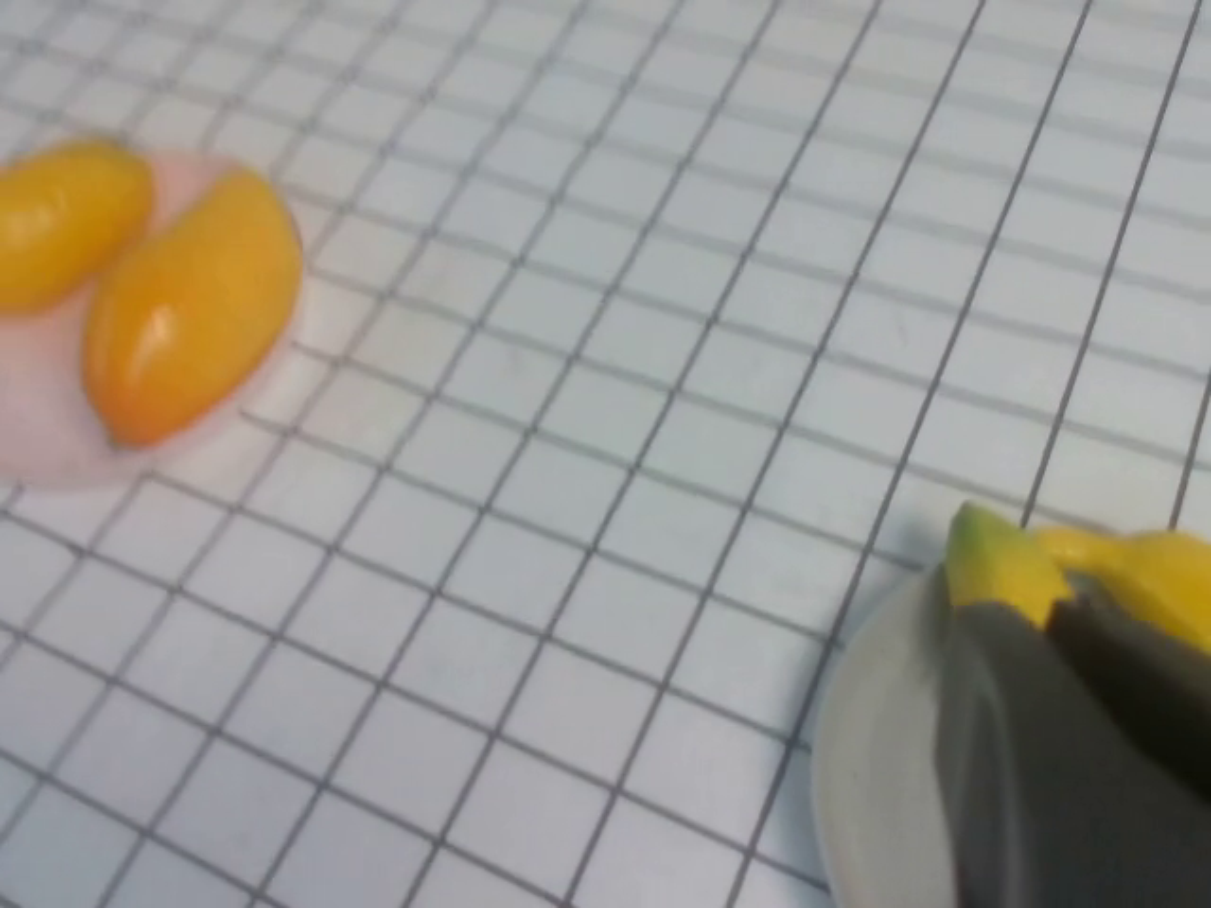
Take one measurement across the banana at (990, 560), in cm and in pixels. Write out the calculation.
Real size ≈ 3.8 cm
Edge pixels: (946, 550), (1066, 579)
Size in the image = √((1066 - 946)² + (579 - 550)²) = 123 px
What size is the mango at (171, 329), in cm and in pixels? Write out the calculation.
Real size ≈ 11.8 cm
Edge pixels: (90, 397), (294, 228)
Size in the image = √((294 - 90)² + (397 - 228)²) = 265 px
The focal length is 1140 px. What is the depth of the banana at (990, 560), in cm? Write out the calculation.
Distance from the camera = focal length × real size / size in the image = 1140 × 3.8 / 123 = 35.2 cm
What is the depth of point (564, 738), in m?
0.402
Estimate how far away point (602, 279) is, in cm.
51.8
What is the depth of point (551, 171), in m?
0.557
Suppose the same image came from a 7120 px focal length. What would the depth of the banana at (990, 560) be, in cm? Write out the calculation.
Distance from the camera = focal length × real size / size in the image = 7120 × 3.8 / 123 = 220.0 cm
